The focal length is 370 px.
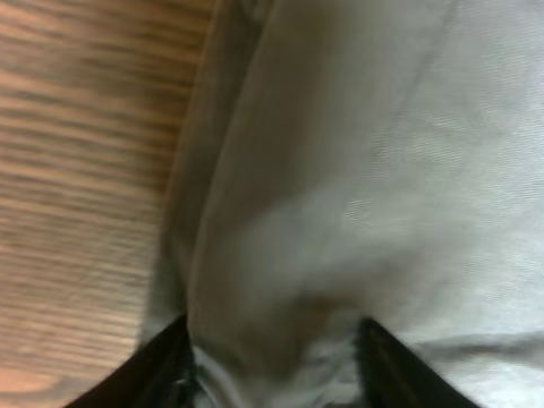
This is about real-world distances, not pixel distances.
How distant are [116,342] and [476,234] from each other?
97 mm

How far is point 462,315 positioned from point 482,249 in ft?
0.065

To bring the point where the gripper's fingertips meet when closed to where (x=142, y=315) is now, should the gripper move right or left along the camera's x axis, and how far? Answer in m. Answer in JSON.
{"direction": "left", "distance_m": 0.035}

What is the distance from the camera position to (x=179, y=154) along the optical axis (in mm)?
77

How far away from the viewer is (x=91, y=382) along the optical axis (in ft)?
0.355

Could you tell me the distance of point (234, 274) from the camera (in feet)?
0.287

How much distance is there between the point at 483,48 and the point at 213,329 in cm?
8.5

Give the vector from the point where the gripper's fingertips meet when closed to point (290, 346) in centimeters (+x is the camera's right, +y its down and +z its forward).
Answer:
(0.3, 0.4, 0.2)

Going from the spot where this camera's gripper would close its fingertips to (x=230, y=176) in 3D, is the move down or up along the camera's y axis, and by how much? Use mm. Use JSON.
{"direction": "up", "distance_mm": 40}

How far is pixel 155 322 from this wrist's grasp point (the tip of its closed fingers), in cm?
3.2

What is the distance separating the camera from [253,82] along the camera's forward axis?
0.231 feet

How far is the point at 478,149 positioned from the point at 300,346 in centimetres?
6.4

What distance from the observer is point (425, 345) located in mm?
97

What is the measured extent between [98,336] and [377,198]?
0.082 metres

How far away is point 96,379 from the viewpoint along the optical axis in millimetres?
107

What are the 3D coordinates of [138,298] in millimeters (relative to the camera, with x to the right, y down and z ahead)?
(-34, 24, 95)

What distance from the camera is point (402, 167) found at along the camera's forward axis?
77 millimetres

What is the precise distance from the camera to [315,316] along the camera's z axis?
0.094m

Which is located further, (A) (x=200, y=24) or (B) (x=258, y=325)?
(B) (x=258, y=325)

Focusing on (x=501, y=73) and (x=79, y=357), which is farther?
(x=79, y=357)

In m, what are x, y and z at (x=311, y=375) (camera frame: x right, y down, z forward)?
(0.011, 0.048, 0.101)

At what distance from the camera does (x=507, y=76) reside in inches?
2.69

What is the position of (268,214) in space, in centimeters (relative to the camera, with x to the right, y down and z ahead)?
(-0.1, 0.2, 8.1)

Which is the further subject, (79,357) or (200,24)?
(79,357)

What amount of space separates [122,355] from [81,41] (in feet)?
0.263
